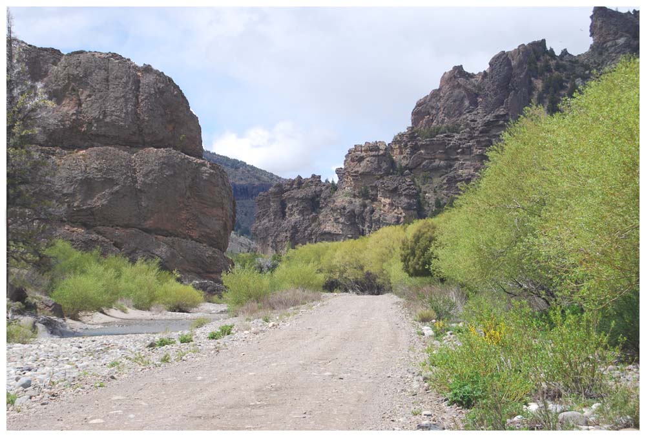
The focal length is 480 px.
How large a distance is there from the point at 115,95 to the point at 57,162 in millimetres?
9320

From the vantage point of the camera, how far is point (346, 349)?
39.9ft

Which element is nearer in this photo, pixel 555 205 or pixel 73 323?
pixel 555 205

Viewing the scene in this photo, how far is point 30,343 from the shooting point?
1536cm

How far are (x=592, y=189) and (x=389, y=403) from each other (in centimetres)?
485

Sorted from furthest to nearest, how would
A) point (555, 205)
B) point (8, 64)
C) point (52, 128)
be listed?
point (52, 128) > point (8, 64) > point (555, 205)

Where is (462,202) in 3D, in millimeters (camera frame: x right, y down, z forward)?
(6270, -710, 21438)

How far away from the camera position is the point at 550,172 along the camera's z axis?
1188 centimetres

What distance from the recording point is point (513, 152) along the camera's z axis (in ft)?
55.2

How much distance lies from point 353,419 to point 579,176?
21.4ft

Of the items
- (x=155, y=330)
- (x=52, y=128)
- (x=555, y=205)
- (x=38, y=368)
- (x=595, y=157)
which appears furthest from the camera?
(x=52, y=128)

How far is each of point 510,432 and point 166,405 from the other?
4.46m

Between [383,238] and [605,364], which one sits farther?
[383,238]

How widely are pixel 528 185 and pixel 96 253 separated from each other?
1485 inches

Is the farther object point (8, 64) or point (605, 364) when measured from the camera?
point (8, 64)

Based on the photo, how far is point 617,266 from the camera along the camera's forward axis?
6848 millimetres

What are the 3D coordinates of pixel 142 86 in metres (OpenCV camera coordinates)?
(-19.07, -13.88, 50.50)

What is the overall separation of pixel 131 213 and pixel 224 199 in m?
10.5

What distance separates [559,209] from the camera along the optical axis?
38.0 feet

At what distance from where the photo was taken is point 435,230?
32.2 meters

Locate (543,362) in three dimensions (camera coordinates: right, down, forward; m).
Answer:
(2.97, 1.93, 6.43)

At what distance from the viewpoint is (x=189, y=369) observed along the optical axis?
9.78 meters

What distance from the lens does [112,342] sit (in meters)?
15.3
